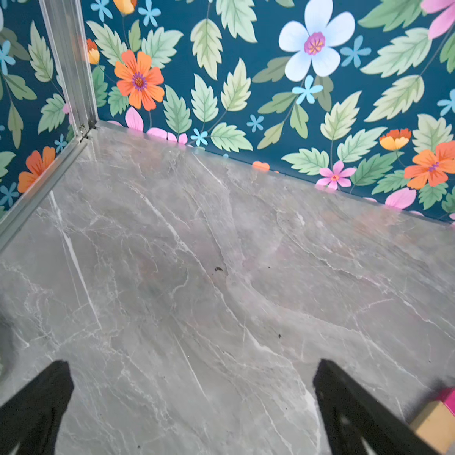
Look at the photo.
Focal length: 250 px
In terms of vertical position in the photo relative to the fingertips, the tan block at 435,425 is further down.
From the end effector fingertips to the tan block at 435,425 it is 315 mm.
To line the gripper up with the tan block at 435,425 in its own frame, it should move 237 mm right and 191 mm down.
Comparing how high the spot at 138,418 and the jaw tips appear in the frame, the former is lower.
